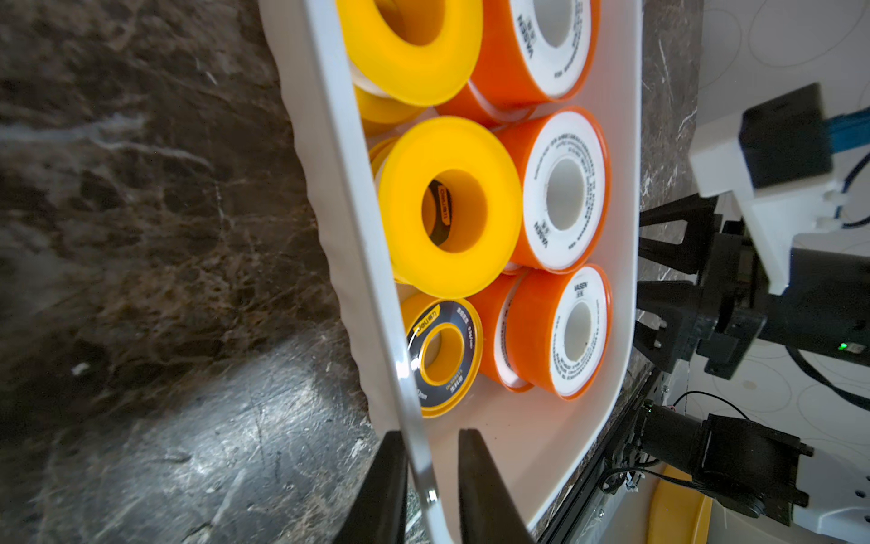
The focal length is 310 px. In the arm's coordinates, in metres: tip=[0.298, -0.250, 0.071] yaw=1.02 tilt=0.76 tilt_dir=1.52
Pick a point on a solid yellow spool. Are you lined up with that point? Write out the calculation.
Solid yellow spool: pixel (448, 150)
Spot straight below the gripper: (348, 373)
Error right in the picture ≈ 0.017 m
Error up in the picture ≈ 0.087 m
Picture right, in the arm's axes = (cos(yaw), sin(yaw)) = (cos(1.02), sin(1.02)) = (0.523, 0.852)
Picture up, in the arm's axes = (-sin(yaw), cos(yaw)) = (-0.852, 0.523)
Move = error right × picture right + error up × picture up = 0.017 × (0.523, 0.852) + 0.087 × (-0.852, 0.523) = (-0.065, 0.060) m
New position = tip + move = (0.298, -0.250) + (-0.065, 0.060) = (0.233, -0.190) m
Distance to move = √((-0.065)² + 0.060²) = 0.088 m
Lined up (within 0.02 m)? 0.088 ≥ 0.02, so no
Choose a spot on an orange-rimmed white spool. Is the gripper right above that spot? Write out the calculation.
Orange-rimmed white spool: pixel (557, 146)
Spot straight below the gripper: (348, 373)
Error right in the picture ≈ 0.077 m
Error up in the picture ≈ 0.095 m
Picture right, in the arm's axes = (cos(yaw), sin(yaw)) = (cos(1.02), sin(1.02)) = (0.523, 0.852)
Picture up, in the arm's axes = (-sin(yaw), cos(yaw)) = (-0.852, 0.523)
Move = error right × picture right + error up × picture up = 0.077 × (0.523, 0.852) + 0.095 × (-0.852, 0.523) = (-0.041, 0.115) m
New position = tip + move = (0.298, -0.250) + (-0.041, 0.115) = (0.257, -0.135) m
Distance to move = √((-0.041)² + 0.115²) = 0.122 m
Lined up (within 0.02 m)? 0.122 ≥ 0.02, so no
